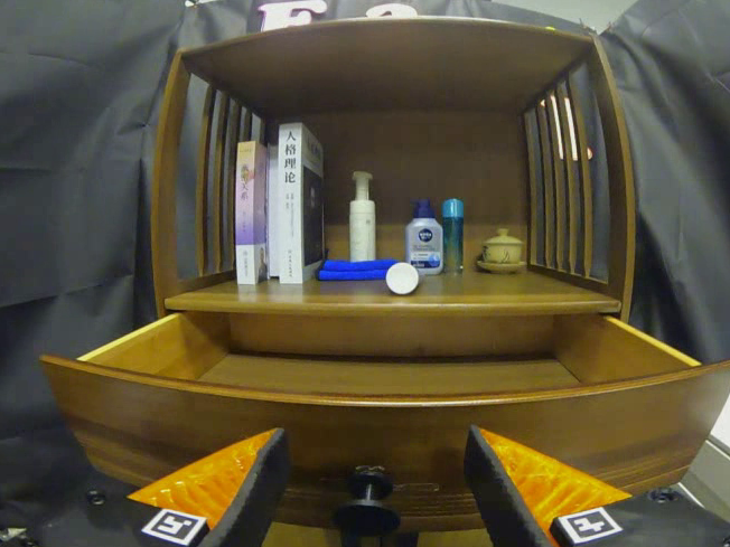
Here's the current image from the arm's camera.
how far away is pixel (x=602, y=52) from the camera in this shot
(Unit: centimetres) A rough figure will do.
30 centimetres
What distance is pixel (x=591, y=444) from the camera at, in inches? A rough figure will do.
6 inches
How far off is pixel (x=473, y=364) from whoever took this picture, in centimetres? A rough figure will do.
47 centimetres
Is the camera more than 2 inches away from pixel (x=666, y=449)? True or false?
True
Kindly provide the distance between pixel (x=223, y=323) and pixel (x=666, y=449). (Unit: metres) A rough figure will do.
0.53 metres
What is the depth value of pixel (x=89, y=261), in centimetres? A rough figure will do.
74 centimetres
